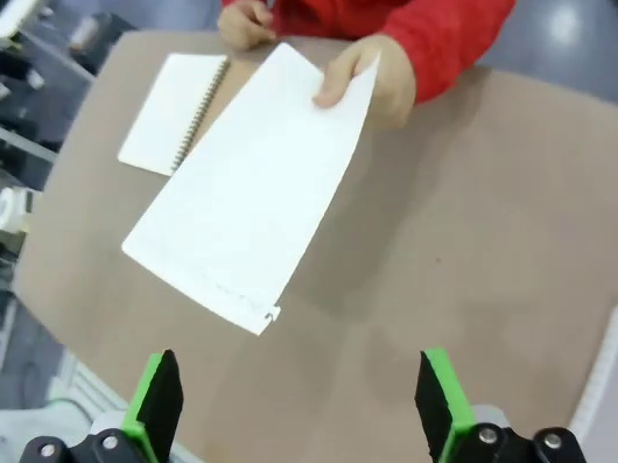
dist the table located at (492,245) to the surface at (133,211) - 51.3 centimetres
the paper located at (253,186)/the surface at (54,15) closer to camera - the paper located at (253,186)
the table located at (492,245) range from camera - 41.6 centimetres
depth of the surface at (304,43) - 58.3 centimetres
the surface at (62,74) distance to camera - 245.3 centimetres
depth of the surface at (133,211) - 62.3 centimetres
